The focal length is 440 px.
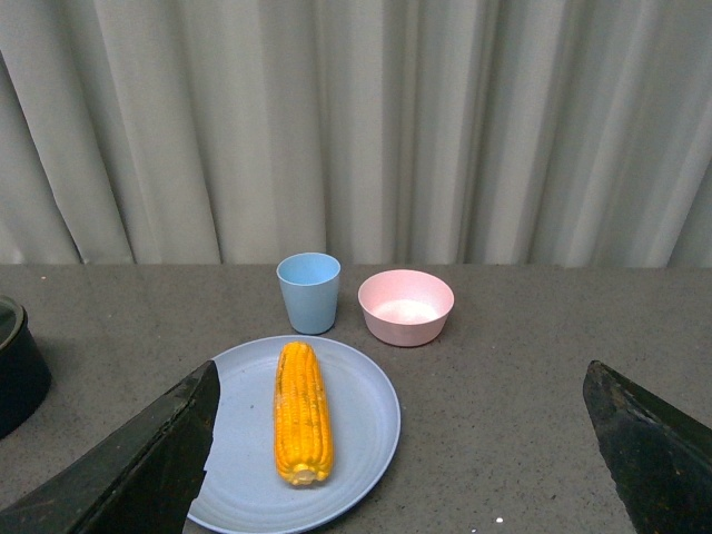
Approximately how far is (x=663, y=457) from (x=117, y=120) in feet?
2.297

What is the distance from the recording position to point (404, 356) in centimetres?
52.4

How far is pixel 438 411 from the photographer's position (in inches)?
17.75

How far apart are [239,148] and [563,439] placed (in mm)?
535

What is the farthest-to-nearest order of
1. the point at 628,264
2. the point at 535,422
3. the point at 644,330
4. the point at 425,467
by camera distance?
the point at 628,264 > the point at 644,330 > the point at 535,422 > the point at 425,467

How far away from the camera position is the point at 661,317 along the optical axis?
1.929ft

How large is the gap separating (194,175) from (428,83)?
0.357m

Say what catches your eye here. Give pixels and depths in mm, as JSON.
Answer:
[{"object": "corn", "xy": [303, 413], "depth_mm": 386}, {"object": "bowl", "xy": [406, 306], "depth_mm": 603}, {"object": "cup", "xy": [308, 292], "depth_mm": 518}]

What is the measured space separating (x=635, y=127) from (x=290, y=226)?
1.684 feet

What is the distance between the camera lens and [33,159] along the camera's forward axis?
62.8 centimetres

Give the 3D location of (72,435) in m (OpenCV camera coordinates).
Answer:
(-0.279, 0.160, 0.431)

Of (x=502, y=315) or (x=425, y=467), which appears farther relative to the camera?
(x=502, y=315)

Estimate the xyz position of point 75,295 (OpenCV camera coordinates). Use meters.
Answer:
(-0.414, 0.034, 0.647)

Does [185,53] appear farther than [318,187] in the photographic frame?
No

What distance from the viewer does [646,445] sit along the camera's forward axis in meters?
0.080

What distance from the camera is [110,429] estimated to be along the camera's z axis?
43.7 cm

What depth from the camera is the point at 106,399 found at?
18.51 inches

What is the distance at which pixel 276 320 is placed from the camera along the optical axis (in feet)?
1.925
